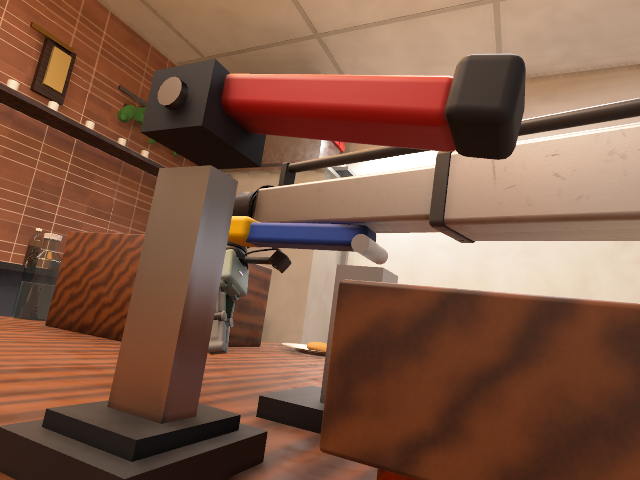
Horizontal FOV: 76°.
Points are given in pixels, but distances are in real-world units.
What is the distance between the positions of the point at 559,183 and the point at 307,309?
3.544 m

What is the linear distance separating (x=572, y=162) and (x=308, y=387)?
0.395 metres

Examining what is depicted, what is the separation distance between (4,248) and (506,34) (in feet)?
15.071

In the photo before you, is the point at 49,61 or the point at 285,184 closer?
the point at 285,184

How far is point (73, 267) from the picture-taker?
3.605 ft

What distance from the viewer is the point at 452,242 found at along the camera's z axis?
413.6 cm

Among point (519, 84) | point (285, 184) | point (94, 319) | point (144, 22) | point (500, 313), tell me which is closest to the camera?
point (500, 313)

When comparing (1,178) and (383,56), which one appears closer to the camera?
(1,178)

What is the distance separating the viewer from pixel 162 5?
386.9 cm

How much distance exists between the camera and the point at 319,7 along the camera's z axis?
11.919ft

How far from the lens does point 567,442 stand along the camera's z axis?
0.518ft

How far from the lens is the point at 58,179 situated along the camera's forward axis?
364.3 centimetres

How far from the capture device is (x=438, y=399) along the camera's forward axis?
0.593 ft

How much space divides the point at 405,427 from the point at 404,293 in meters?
0.060

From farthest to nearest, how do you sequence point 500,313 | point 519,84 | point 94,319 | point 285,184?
point 94,319
point 285,184
point 519,84
point 500,313

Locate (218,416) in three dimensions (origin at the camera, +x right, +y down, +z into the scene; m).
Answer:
(-0.072, 0.125, 0.293)

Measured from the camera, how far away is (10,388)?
0.421 meters

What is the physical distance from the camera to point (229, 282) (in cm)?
61.4

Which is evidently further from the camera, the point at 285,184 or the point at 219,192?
the point at 285,184

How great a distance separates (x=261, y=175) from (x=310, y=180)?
0.597 m

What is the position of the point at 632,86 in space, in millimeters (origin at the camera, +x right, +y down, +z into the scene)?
(2867, -1408, 3777)

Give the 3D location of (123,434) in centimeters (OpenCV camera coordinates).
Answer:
(-10.9, 10.8, 22.8)

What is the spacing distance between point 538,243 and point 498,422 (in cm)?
412.4
